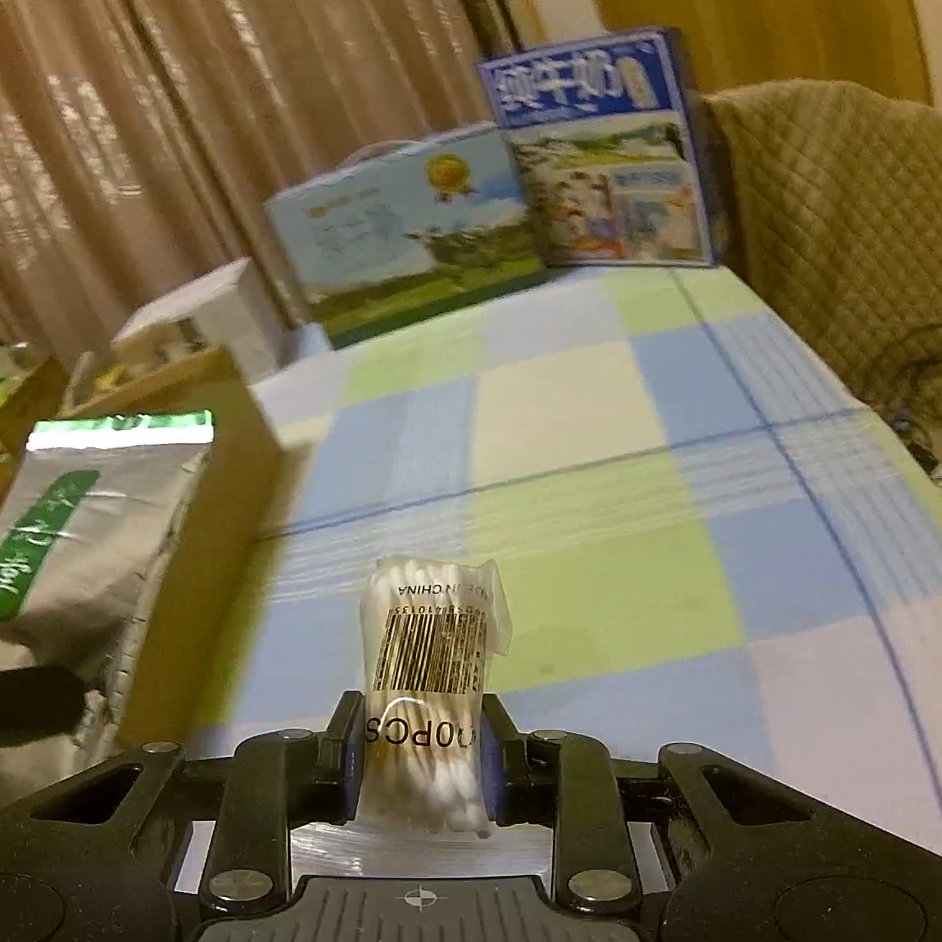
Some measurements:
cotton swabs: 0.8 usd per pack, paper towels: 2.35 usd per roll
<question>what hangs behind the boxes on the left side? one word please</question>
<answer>curtains</answer>
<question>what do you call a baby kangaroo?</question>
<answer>a joey</answer>
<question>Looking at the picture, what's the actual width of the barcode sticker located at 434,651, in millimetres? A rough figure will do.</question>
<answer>23 mm.</answer>
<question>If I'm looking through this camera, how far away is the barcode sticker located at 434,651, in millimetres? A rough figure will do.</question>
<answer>134 mm.</answer>
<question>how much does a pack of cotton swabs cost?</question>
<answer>0.8 usd</answer>
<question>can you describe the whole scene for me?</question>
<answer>a black gripper is holding a small clear pack of cotton swabs over a surface covered with a blue, green and cream checked cloth. two printed cartons stand at the far end, and there's a cardboard box and a silver pouch on the left. brown curtains hang behind, and a quilted tan cover is on the right.</answer>
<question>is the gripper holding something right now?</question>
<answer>yes, it is</answer>
